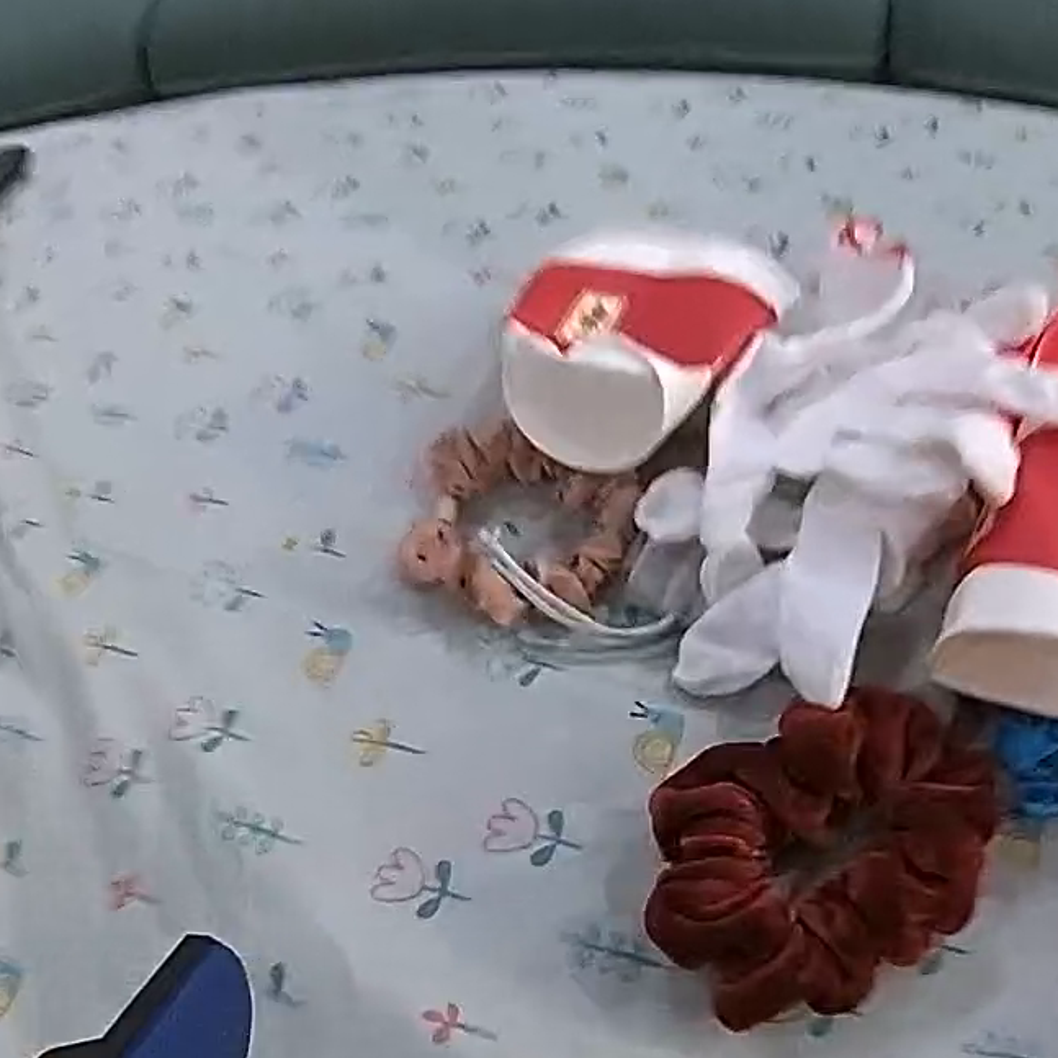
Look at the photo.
- Moving the dark red scrunchie at 821,854 which way, right or left, would make it more off-centre in the picture?
- Right.
- From the camera's viewpoint, should the dark red scrunchie at 821,854 be moved right or left to close the sideways gap to the brown scrunchie at 501,542?
- Left.
